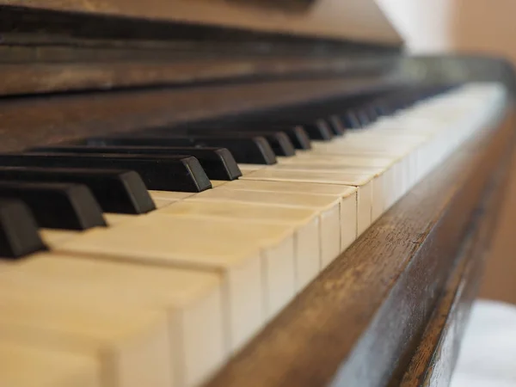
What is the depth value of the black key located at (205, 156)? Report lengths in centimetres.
35.2
